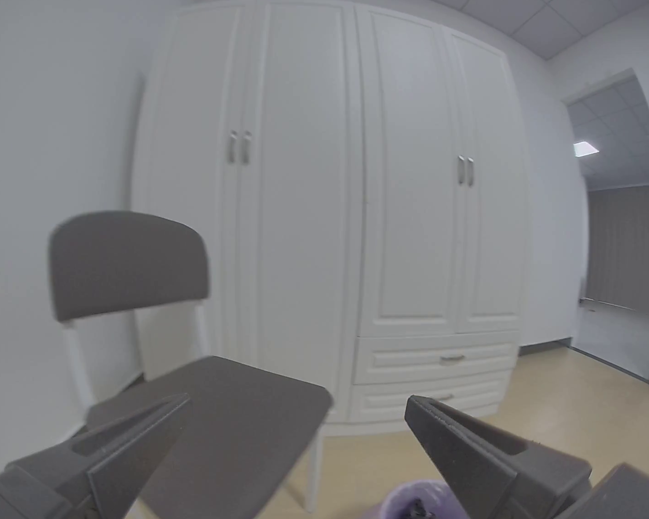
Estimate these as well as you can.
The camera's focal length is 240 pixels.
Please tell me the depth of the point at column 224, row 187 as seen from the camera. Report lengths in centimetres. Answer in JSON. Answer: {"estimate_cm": 69.5}
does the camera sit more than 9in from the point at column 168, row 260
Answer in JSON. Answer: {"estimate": true}
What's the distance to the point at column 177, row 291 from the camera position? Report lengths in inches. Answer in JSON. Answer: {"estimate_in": 18.9}
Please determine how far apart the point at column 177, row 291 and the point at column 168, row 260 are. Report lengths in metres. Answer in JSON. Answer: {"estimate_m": 0.076}
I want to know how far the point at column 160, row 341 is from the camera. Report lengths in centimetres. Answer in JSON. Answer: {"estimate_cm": 68.0}
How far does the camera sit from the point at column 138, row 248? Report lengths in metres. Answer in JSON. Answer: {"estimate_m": 0.398}
